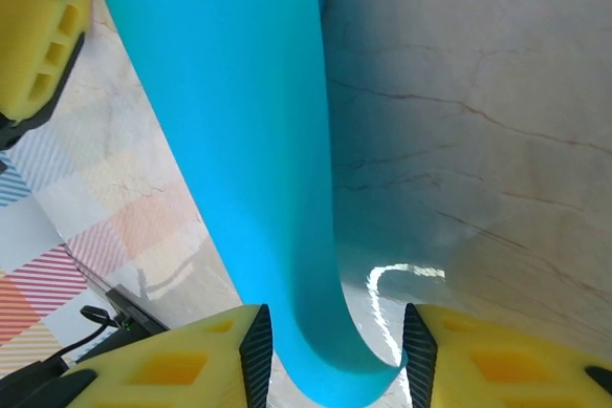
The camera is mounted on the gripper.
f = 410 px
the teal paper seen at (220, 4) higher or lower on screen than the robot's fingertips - higher
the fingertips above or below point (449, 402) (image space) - above
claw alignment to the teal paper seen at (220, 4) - left by 22 millimetres, then up by 66 millimetres
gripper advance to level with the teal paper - 13 millimetres
